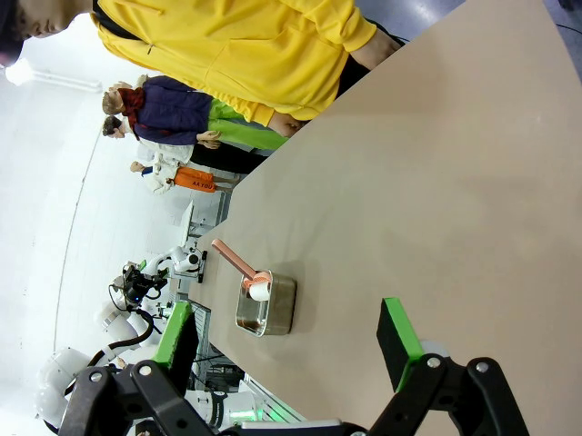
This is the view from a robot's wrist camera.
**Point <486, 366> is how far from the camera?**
Around 3.4 in.

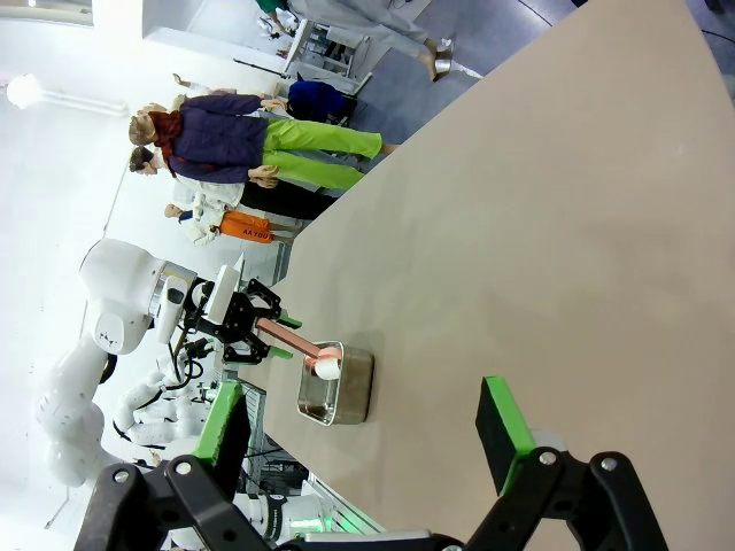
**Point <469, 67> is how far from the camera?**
Around 84.4 in.

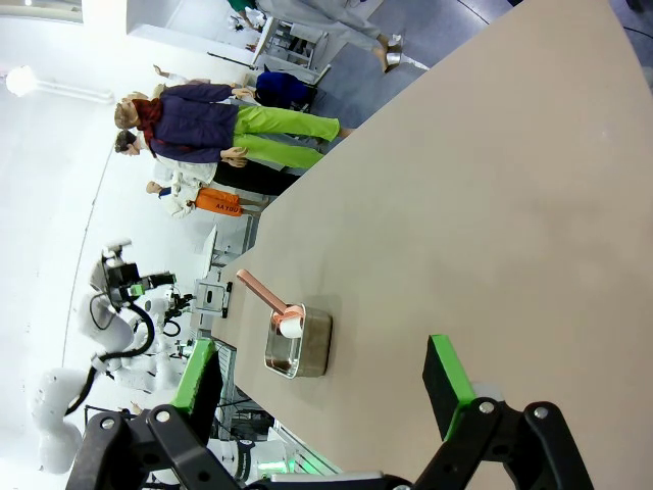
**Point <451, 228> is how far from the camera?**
Around 16.0 in.

